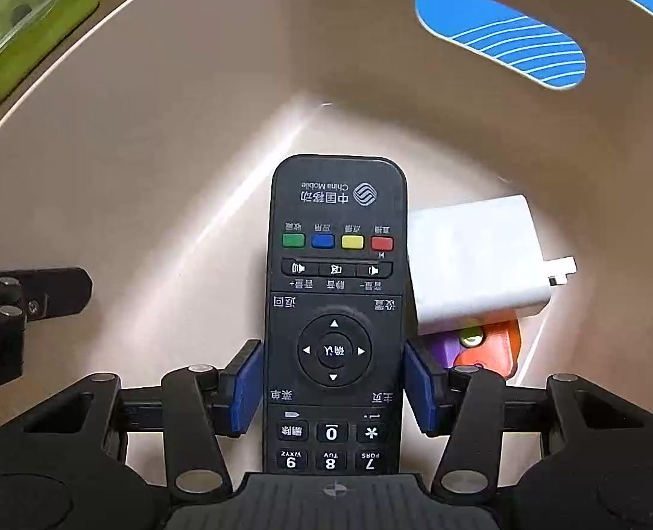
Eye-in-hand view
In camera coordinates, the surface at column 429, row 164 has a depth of 231 mm.
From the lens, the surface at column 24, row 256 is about 137 mm away.
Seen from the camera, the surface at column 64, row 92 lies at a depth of 122 mm.
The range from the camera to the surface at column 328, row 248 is 157 mm.
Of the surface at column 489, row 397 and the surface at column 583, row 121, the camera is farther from the surface at column 583, row 121.
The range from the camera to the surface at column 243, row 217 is 224 mm.
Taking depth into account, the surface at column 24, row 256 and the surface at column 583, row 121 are 236 mm apart.
